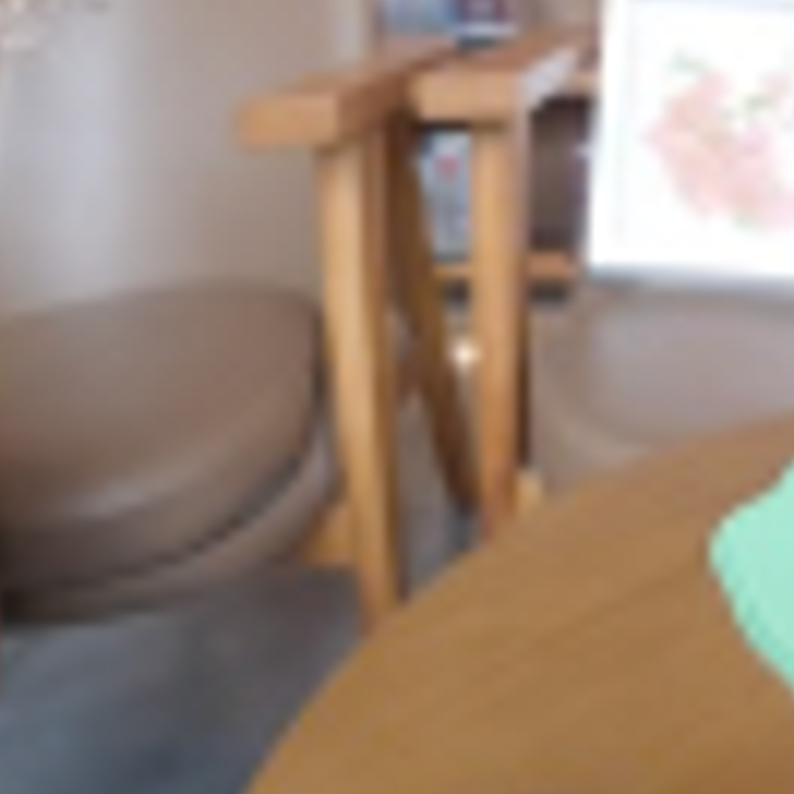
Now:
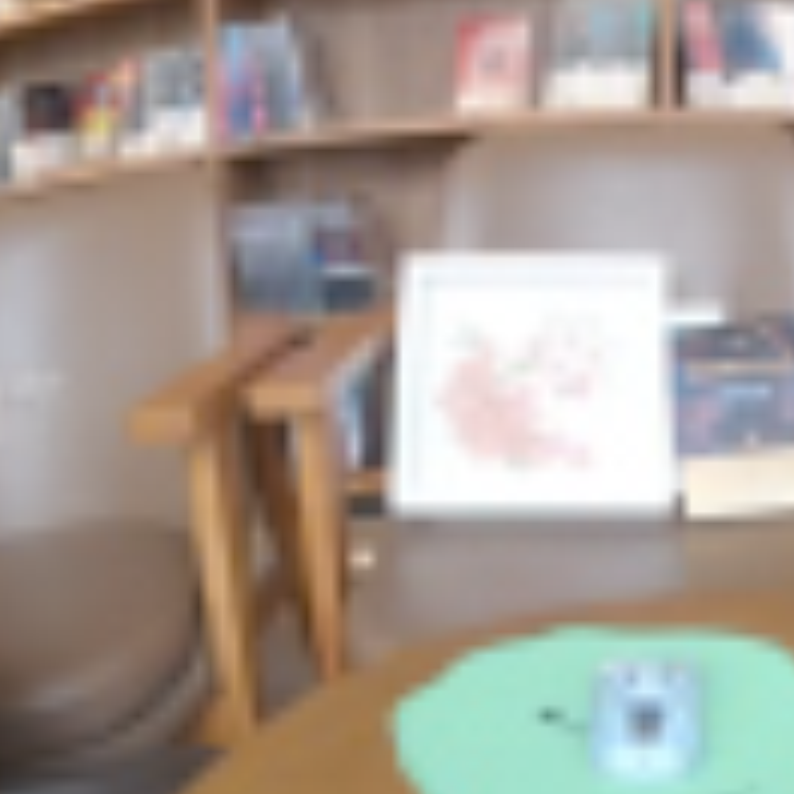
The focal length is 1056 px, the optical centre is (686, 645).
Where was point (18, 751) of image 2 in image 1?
[50, 577]
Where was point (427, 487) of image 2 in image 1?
[631, 242]
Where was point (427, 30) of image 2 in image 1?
out of view
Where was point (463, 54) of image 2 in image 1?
out of view
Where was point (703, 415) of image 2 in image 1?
out of view
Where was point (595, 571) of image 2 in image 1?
out of view
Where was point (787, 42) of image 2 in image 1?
out of view
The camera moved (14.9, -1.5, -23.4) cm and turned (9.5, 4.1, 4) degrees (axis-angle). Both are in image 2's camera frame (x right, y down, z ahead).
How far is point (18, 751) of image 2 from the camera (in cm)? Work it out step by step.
Same point in image 1: (50, 577)
Lens distortion: too large to triangulate
Depth ~ 78.9 cm
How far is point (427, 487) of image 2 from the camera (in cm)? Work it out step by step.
Same point in image 1: (631, 242)
Lens distortion: too large to triangulate
Depth ~ 106.7 cm
